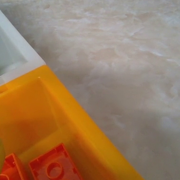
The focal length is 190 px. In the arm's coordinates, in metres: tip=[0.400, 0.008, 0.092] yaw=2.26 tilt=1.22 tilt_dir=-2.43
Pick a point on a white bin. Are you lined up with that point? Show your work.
White bin: at (0, 42)
Where the gripper would land if lowered straight down: (96, 151)
Gap right in the image ≈ -0.112 m
Gap up in the image ≈ 0.142 m
Image right, in the arm's axes = (cos(yaw), sin(yaw)) = (cos(2.26), sin(2.26)) = (-0.636, 0.772)
Image up, in the arm's axes = (-sin(yaw), cos(yaw)) = (-0.772, -0.636)
Move = gap right × image right + gap up × image up = -0.112 × (-0.636, 0.772) + 0.142 × (-0.772, -0.636) = (-0.038, -0.177) m
Goal = tip + move = (0.400, 0.008) + (-0.038, -0.177) = (0.362, -0.169) m
Distance to move = √((-0.038)² + (-0.177)²) = 0.181 m
Lined up (within 0.02 m)? 0.181 ≥ 0.02, so no
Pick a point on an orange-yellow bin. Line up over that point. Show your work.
Orange-yellow bin: at (81, 127)
Where the gripper would land if lowered straight down: (96, 151)
Gap right in the image ≈ -0.008 m
Gap up in the image ≈ 0.013 m
Image right, in the arm's axes = (cos(yaw), sin(yaw)) = (cos(2.26), sin(2.26)) = (-0.636, 0.772)
Image up, in the arm's axes = (-sin(yaw), cos(yaw)) = (-0.772, -0.636)
Move = gap right × image right + gap up × image up = -0.008 × (-0.636, 0.772) + 0.013 × (-0.772, -0.636) = (-0.005, -0.014) m
Goal = tip + move = (0.400, 0.008) + (-0.005, -0.014) = (0.395, -0.006) m
Distance to move = √((-0.005)² + (-0.014)²) = 0.015 m
Lined up before the move (within 0.02 m)? 0.015 < 0.02, so yes
